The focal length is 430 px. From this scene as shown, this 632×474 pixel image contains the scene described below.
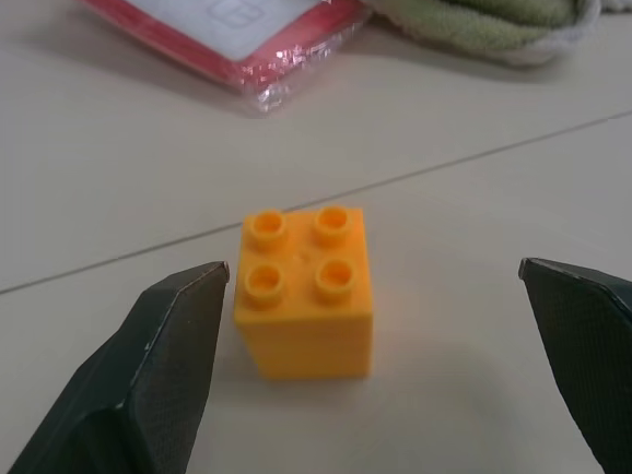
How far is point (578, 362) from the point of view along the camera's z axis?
75 millimetres

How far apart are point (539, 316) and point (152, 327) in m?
0.076

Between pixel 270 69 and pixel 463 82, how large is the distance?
90 mm

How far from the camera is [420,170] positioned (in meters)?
0.166

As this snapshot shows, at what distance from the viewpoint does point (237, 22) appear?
8.28 inches

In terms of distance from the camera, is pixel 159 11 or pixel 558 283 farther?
pixel 159 11

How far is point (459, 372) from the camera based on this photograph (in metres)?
0.106

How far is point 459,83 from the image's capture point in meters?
0.200

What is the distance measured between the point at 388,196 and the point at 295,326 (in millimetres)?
80

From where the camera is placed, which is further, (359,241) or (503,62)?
(503,62)

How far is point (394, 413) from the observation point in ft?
0.345

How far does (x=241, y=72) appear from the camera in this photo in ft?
0.672

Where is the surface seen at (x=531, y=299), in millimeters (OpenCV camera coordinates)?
(47, 14, 92)

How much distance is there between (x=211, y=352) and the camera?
8.8 cm

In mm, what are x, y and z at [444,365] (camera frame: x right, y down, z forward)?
(33, 33, 109)

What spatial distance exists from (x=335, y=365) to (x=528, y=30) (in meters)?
0.175

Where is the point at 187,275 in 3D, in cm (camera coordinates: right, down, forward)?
(-2.7, 0.8, 9.2)

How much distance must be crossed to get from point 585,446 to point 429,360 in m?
0.041

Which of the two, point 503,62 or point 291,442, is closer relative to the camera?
point 291,442

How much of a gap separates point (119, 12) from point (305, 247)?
200 mm

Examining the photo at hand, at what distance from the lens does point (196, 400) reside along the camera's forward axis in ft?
0.248
